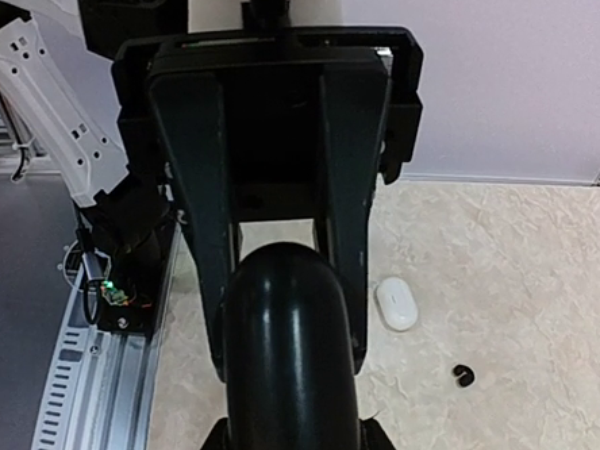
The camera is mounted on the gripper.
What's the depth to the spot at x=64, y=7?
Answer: Depth: 23.9 cm.
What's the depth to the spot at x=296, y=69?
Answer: Depth: 12.6 cm.
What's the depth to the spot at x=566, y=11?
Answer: Depth: 49.9 cm.
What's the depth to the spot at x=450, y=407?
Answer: Depth: 45.5 cm.
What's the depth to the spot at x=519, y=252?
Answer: Depth: 59.0 cm.
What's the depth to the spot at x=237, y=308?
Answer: Depth: 8.6 cm.
